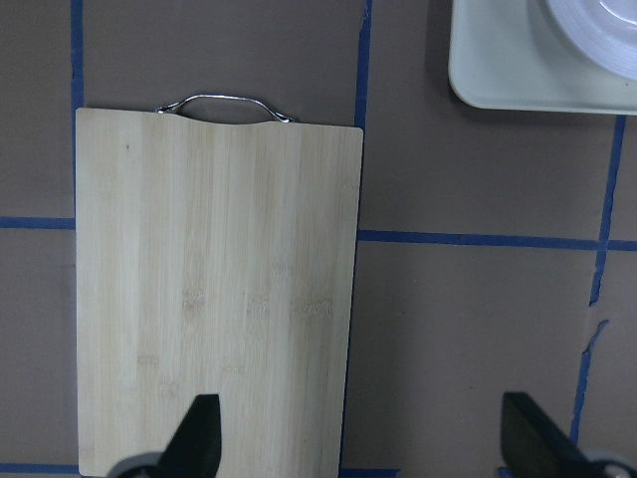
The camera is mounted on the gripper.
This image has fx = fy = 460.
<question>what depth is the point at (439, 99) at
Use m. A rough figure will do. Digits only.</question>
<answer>0.40</answer>
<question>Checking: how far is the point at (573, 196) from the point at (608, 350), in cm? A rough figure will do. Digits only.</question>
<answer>15</answer>
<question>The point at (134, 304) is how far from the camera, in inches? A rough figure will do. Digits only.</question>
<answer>16</answer>
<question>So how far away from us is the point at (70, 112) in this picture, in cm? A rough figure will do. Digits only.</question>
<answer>38</answer>
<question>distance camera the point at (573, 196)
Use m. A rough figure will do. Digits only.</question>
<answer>0.42</answer>
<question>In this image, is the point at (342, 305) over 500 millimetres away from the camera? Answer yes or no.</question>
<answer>No.</answer>
